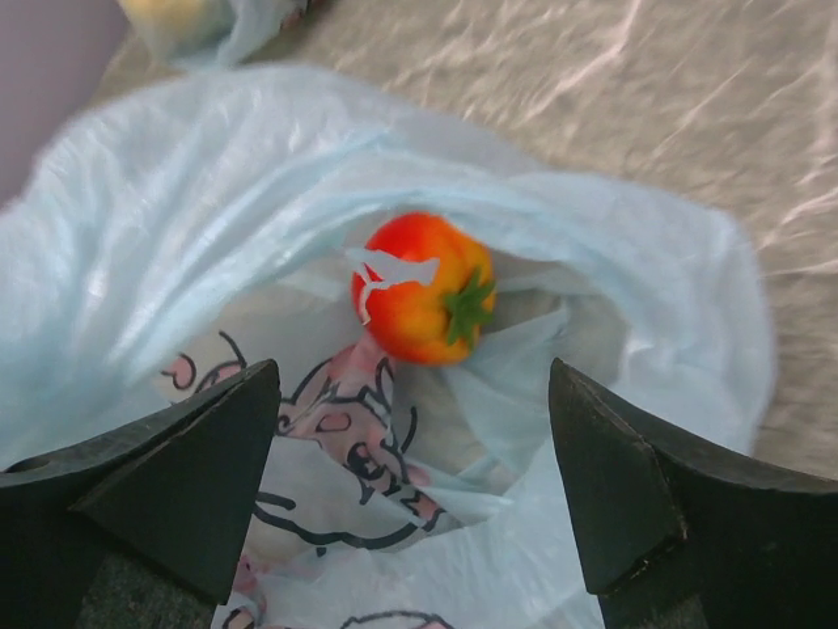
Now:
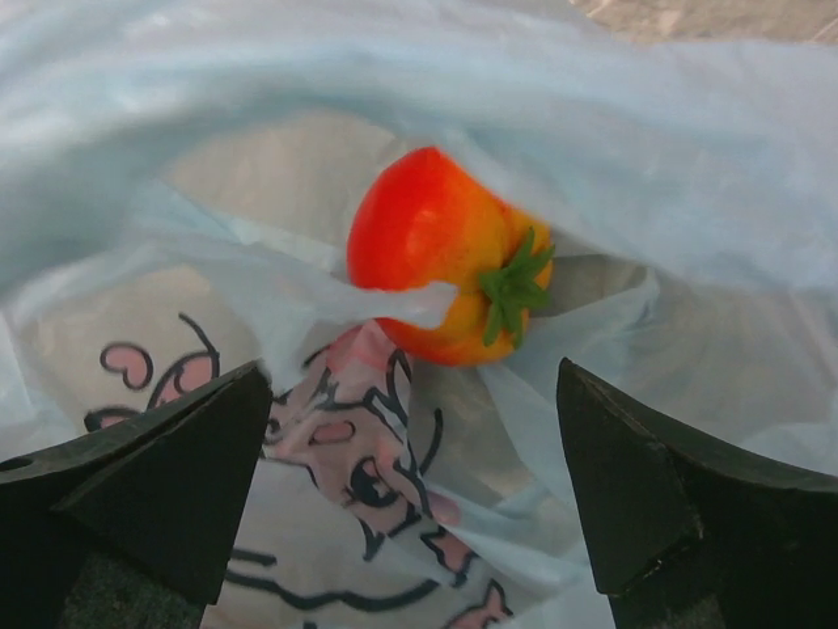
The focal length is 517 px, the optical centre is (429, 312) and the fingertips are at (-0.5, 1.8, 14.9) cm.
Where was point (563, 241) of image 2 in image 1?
[503, 281]
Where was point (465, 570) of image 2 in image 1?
[434, 520]
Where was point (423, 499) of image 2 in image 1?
[403, 470]
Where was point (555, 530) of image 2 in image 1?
[502, 490]
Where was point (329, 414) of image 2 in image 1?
[332, 406]
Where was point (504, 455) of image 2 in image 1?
[464, 436]
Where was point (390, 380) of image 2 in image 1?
[378, 381]
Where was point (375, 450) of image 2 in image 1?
[366, 435]
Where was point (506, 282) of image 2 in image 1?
[462, 303]
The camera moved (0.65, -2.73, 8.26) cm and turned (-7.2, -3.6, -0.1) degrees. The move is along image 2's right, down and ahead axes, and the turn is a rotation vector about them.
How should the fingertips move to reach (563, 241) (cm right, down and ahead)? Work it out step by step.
In image 1: (503, 281)
Lens distortion: small
Corrected for the turn = (503, 281) rotated by (7.2, 3.6, 0.1) degrees = (538, 214)
Parallax in y = 214 − 241 = -27 px
Pixels from centre = 214 − 312 = -98 px
Depth = (focal length × move down − pixels from centre × move ahead) ÷ parallax = (517 × (-2.73) − (-98) × 8.26) ÷ (-27) = (-1411.41 − (-809.48)) ÷ (-27) = -601.93 ÷ (-27) = 22.3 cm
Right of the camera = (x − centre x) × depth ÷ focal length = (563 − 429) × 22.3 ÷ 517 = 5.8 cm
Down from the camera = (y − centre y) × depth ÷ focal length = (241 − 312) × 22.3 ÷ 517 = -3.1 cm
Offset = (right, down, depth) − fingertips = (5.8, -3.1, 22.3) − (-0.5, 1.8, 14.9) = (6.3, -4.9, 7.4) cm
If I closed now, would that point be between the fingertips? no
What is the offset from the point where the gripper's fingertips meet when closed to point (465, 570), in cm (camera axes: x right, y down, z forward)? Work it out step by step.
In image 1: (434, 520)
Lens distortion: small
Corrected for the turn = (434, 520) rotated by (7.2, 3.6, 0.1) degrees = (465, 448)
Parallax in y = 448 − 570 = -122 px
Pixels from centre = 448 − 312 = 136 px
Depth = (focal length × move down − pixels from centre × move ahead) ÷ parallax = (517 × (-2.73) − 136 × 8.26) ÷ (-122) = (-1411.41 − 1123.36) ÷ (-122) = -2534.77 ÷ (-122) = 20.8 cm
Right of the camera = (x − centre x) × depth ÷ focal length = (465 − 429) × 20.8 ÷ 517 = 1.4 cm
Down from the camera = (y − centre y) × depth ÷ focal length = (570 − 312) × 20.8 ÷ 517 = 10.4 cm
Offset = (right, down, depth) − fingertips = (1.4, 10.4, 20.8) − (-0.5, 1.8, 14.9) = (1.9, 8.6, 5.9) cm
If I closed now, would that point be between the fingertips? no
